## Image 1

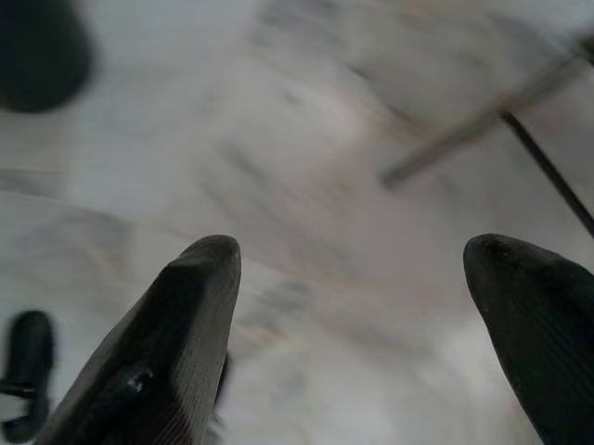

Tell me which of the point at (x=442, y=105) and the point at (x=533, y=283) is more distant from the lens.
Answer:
The point at (x=442, y=105).
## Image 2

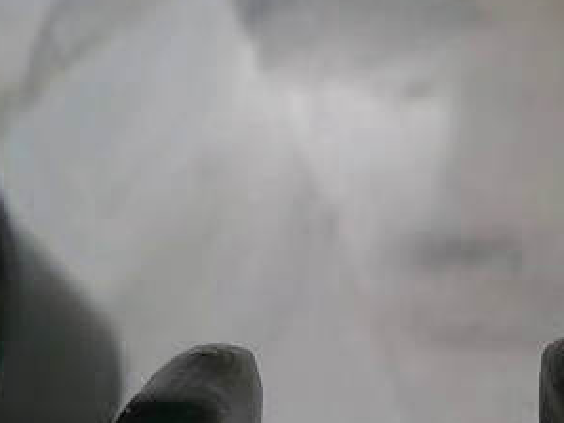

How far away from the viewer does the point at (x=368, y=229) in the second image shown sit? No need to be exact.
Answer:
754 mm.
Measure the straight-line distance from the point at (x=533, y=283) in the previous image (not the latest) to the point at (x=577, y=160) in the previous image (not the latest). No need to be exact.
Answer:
1040 mm.
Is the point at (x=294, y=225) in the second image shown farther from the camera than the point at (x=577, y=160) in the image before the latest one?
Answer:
No.
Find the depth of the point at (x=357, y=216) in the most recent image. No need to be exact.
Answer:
762 mm.
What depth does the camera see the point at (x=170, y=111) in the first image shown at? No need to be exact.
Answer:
785 mm.
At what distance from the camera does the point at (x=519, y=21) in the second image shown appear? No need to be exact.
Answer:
842 mm.
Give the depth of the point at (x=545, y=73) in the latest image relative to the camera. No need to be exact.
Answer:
820 mm.
